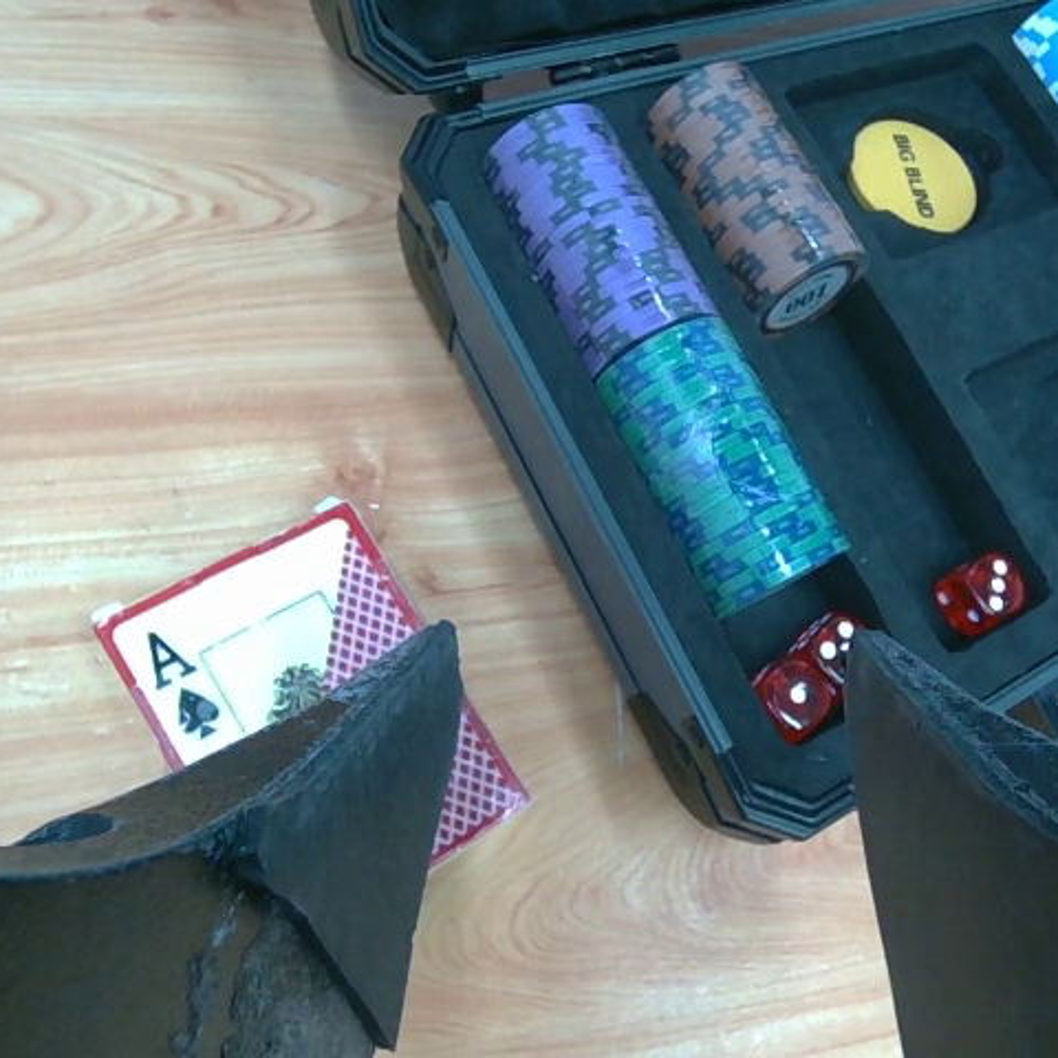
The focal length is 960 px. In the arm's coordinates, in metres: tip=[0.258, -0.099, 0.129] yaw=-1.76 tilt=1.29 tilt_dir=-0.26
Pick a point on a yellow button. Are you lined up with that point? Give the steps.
Yellow button: pixel (913, 181)
Where the gripper would land if lowered straight down: (534, 765)
Error right in the picture ≈ 0.110 m
Error up in the picture ≈ 0.193 m
Picture right, in the arm's axes = (cos(yaw), sin(yaw)) = (cos(-1.76), sin(-1.76)) = (-0.188, -0.982)
Picture up, in the arm's axes = (-sin(yaw), cos(yaw)) = (0.982, -0.188)
Move = error right × picture right + error up × picture up = 0.110 × (-0.188, -0.982) + 0.193 × (0.982, -0.188) = (0.169, -0.144) m
New position = tip + move = (0.258, -0.099) + (0.169, -0.144) = (0.427, -0.243) m
Length of the move = √(0.169² + (-0.144)²) = 0.222 m
Lined up (within 0.02 m)? 0.222 ≥ 0.02, so no
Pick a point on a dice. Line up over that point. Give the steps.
Dice: pixel (984, 589)
Where the gripper would land if lowered straight down: (534, 765)
Error right in the picture ≈ 0.112 m
Error up in the picture ≈ 0.046 m
Picture right, in the arm's axes = (cos(yaw), sin(yaw)) = (cos(-1.76), sin(-1.76)) = (-0.188, -0.982)
Picture up, in the arm's axes = (-sin(yaw), cos(yaw)) = (0.982, -0.188)
Move = error right × picture right + error up × picture up = 0.112 × (-0.188, -0.982) + 0.046 × (0.982, -0.188) = (0.024, -0.119) m
New position = tip + move = (0.258, -0.099) + (0.024, -0.119) = (0.282, -0.218) m
Length of the move = √(0.024² + (-0.119)²) = 0.121 m
Already lined up (within 0.02 m)? 0.121 ≥ 0.02, so no
